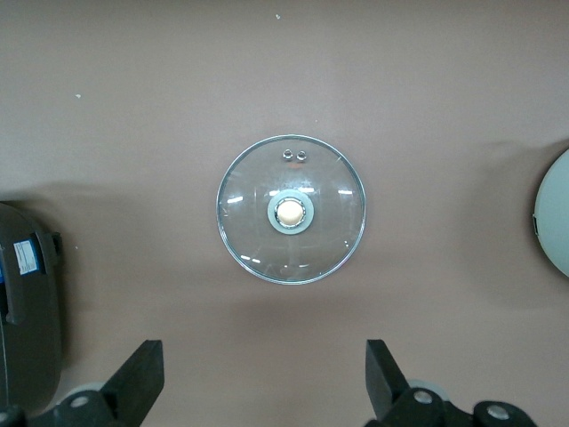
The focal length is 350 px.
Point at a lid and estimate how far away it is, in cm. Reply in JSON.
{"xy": [253, 209], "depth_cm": 55.2}
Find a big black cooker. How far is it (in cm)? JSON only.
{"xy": [27, 303], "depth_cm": 46.1}
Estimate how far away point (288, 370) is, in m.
0.578
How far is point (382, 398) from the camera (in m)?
0.123
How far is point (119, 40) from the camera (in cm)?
53.8
